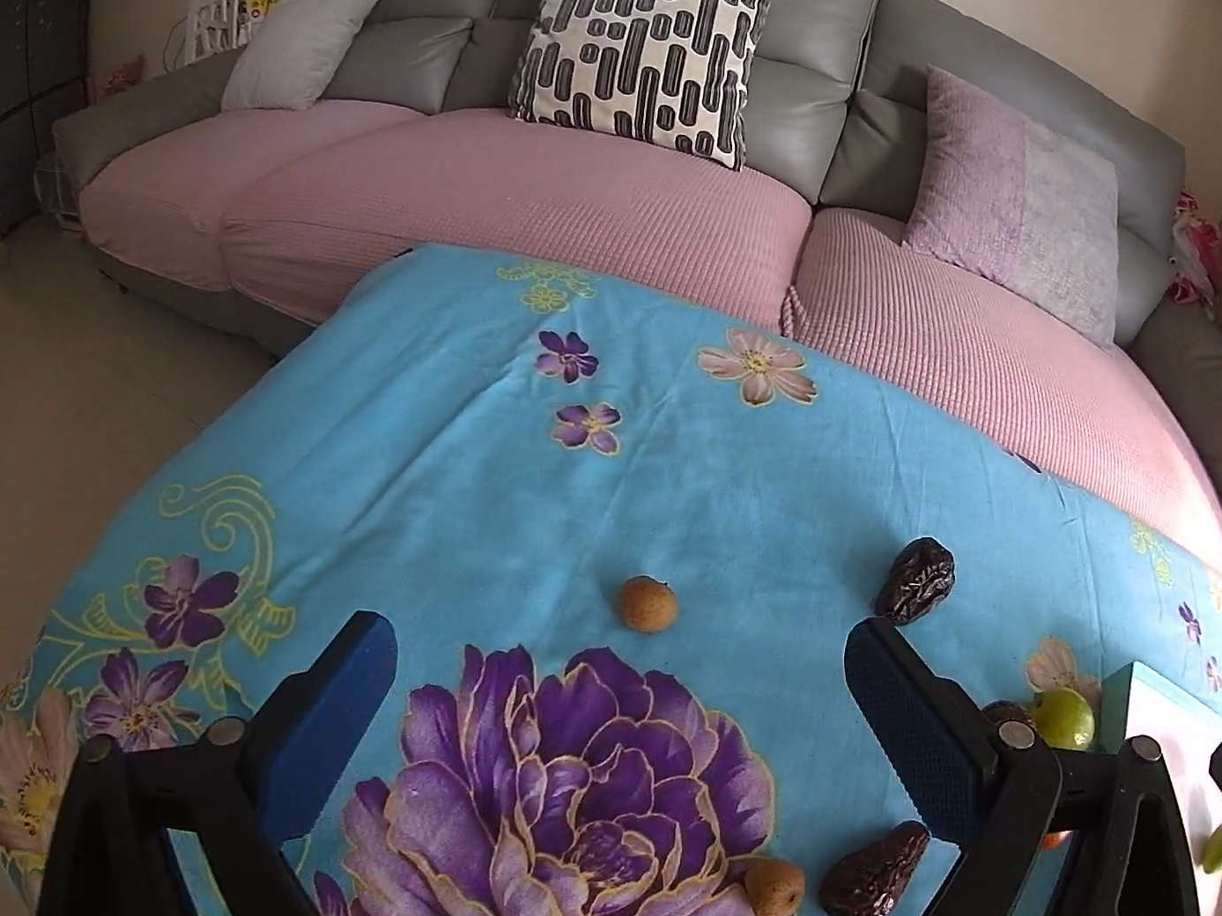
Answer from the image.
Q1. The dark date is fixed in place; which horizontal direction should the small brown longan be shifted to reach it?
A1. right

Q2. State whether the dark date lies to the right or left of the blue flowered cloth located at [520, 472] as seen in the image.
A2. right

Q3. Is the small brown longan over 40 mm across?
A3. nope

